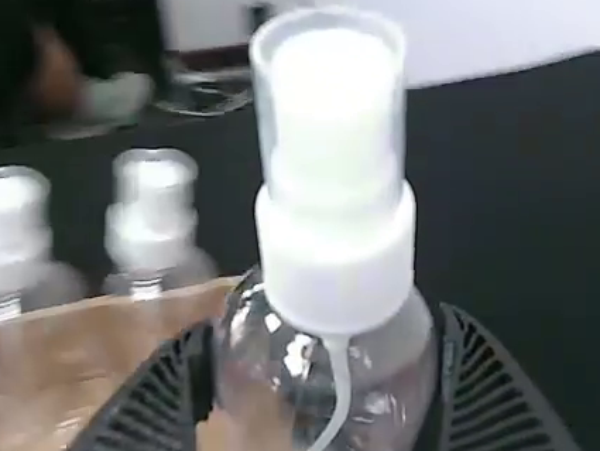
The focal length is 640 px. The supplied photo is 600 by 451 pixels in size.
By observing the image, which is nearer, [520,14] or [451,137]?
[451,137]

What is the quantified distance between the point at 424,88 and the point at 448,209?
0.118 metres

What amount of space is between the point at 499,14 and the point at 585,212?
398 mm

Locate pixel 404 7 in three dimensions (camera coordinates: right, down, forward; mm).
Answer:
(148, -308, 895)

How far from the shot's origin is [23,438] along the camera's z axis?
0.951 ft

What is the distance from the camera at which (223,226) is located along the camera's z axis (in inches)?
14.78

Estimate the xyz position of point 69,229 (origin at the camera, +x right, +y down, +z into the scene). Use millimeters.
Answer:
(-131, 2, 379)

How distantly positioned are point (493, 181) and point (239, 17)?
1285mm

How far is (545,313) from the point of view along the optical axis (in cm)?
32.4

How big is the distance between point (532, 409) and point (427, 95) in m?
0.377

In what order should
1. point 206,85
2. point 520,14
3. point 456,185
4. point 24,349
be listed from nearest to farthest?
point 24,349, point 456,185, point 520,14, point 206,85

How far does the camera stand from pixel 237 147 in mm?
421

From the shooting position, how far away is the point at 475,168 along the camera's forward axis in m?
0.397

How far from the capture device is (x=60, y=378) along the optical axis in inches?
11.92

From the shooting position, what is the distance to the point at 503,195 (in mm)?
381

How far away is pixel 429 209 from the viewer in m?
0.376

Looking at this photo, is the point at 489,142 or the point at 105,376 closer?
the point at 105,376

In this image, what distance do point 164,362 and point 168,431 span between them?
16 millimetres

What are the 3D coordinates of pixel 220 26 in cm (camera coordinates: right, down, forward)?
(-19.6, -49.8, 161.8)

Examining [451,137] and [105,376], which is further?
[451,137]

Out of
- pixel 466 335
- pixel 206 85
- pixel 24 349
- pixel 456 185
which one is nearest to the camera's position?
pixel 466 335

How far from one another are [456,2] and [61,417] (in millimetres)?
660

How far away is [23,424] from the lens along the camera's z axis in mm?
293
